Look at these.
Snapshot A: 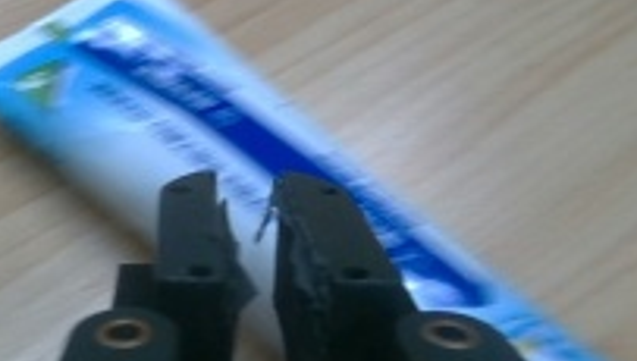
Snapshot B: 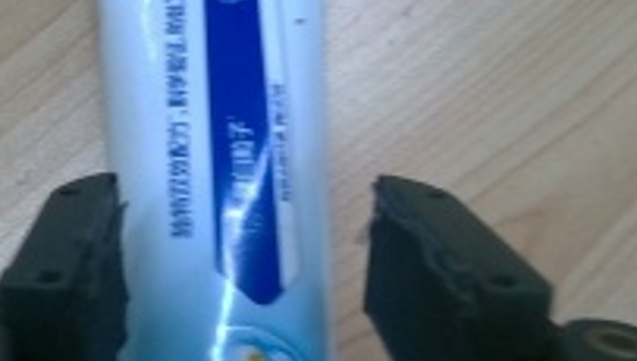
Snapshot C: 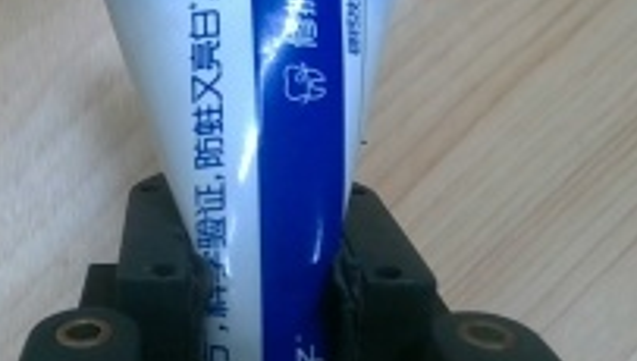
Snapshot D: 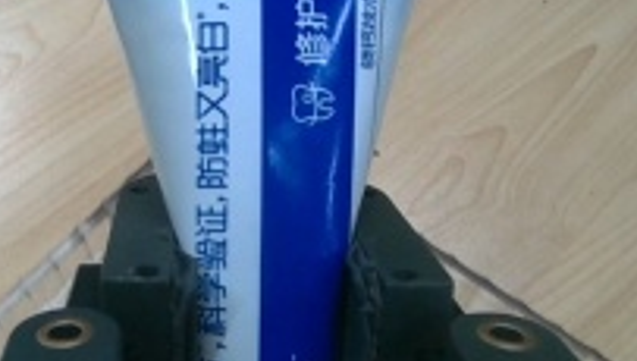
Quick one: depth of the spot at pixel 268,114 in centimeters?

Roughly 8.3 cm

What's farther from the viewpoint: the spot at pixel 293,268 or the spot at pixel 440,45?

The spot at pixel 440,45

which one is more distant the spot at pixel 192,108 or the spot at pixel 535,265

The spot at pixel 535,265

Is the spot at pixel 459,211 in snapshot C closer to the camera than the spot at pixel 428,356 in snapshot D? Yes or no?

No

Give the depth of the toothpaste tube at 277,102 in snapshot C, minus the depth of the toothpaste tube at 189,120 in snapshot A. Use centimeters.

-5.6 cm

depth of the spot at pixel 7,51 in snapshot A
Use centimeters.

Roughly 15.9 cm

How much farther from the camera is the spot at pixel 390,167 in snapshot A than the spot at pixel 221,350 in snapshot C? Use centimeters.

9.2 cm

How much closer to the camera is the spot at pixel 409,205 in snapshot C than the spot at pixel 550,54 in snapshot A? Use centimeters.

4.0 cm

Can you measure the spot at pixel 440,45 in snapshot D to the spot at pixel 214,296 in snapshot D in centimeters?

Roughly 25.4 cm

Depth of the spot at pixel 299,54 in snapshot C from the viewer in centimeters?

Roughly 8.6 cm

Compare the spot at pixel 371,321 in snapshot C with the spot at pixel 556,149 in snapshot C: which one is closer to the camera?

The spot at pixel 371,321 in snapshot C

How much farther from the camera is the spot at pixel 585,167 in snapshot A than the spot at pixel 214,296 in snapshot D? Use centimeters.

10.5 cm

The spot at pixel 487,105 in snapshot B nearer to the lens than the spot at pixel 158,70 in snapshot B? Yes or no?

No

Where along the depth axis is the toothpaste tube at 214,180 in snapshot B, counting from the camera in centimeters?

Roughly 11.6 cm

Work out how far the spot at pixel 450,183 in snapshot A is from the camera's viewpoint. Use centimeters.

Roughly 17.7 cm

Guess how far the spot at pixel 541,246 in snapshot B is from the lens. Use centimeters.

Roughly 15.7 cm

